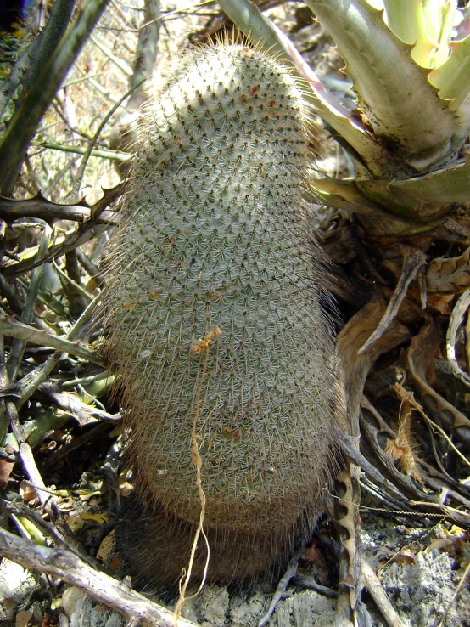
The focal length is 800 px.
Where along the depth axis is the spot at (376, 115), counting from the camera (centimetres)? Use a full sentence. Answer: Relative to the camera, the spot at (376, 115) sits at a depth of 43.4 centimetres.
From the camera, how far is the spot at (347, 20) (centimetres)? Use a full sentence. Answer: Measured from the camera, the spot at (347, 20) is 39.1 centimetres away.
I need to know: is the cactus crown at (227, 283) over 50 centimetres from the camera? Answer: no
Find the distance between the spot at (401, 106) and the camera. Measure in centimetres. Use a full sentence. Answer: The estimated depth of the spot at (401, 106) from the camera is 41.8 centimetres.
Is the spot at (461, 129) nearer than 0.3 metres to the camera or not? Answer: no
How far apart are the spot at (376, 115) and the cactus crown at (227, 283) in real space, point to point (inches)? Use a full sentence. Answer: The spot at (376, 115) and the cactus crown at (227, 283) are 5.3 inches apart.
